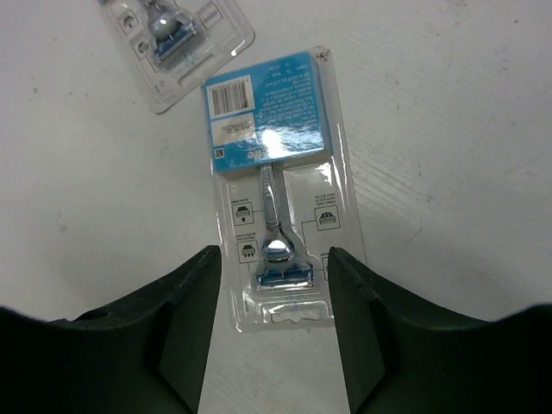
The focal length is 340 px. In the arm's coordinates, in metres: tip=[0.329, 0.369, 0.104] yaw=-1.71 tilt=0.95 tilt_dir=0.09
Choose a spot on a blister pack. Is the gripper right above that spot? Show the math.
Blister pack: pixel (286, 202)
Going straight down, the gripper lands at: (310, 238)
Error right in the image: about -0.017 m
Error up in the image: about 0.026 m
Image right, in the arm's axes = (cos(yaw), sin(yaw)) = (cos(-1.71), sin(-1.71)) = (-0.139, -0.990)
Image up, in the arm's axes = (-sin(yaw), cos(yaw)) = (0.990, -0.139)
Move = error right * image right + error up * image up = -0.017 * (-0.139, -0.990) + 0.026 * (0.990, -0.139) = (0.028, 0.013) m
Goal = tip + move = (0.329, 0.369) + (0.028, 0.013) = (0.357, 0.382) m
Distance to move = sqrt(0.028^2 + 0.013^2) = 0.031 m
Lined up (within 0.02 m)? 0.031 >= 0.02, so no
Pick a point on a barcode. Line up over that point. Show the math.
Barcode: pixel (230, 97)
Going straight down, the gripper lands at: (310, 238)
Error right in the image: about -0.051 m
Error up in the image: about 0.098 m
Image right, in the arm's axes = (cos(yaw), sin(yaw)) = (cos(-1.71), sin(-1.71)) = (-0.139, -0.990)
Image up, in the arm's axes = (-sin(yaw), cos(yaw)) = (0.990, -0.139)
Move = error right * image right + error up * image up = -0.051 * (-0.139, -0.990) + 0.098 * (0.990, -0.139) = (0.104, 0.037) m
Goal = tip + move = (0.329, 0.369) + (0.104, 0.037) = (0.433, 0.406) m
Distance to move = sqrt(0.104^2 + 0.037^2) = 0.110 m
Lined up before the move (within 0.02 m)? 0.110 >= 0.02, so no
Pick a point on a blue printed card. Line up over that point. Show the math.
Blue printed card: pixel (263, 107)
Going straight down, the gripper lands at: (310, 238)
Error right in the image: about -0.026 m
Error up in the image: about 0.088 m
Image right, in the arm's axes = (cos(yaw), sin(yaw)) = (cos(-1.71), sin(-1.71)) = (-0.139, -0.990)
Image up, in the arm's axes = (-sin(yaw), cos(yaw)) = (0.990, -0.139)
Move = error right * image right + error up * image up = -0.026 * (-0.139, -0.990) + 0.088 * (0.990, -0.139) = (0.091, 0.014) m
Goal = tip + move = (0.329, 0.369) + (0.091, 0.014) = (0.420, 0.383) m
Distance to move = sqrt(0.091^2 + 0.014^2) = 0.092 m
Lined up before the move (within 0.02 m)? 0.092 >= 0.02, so no
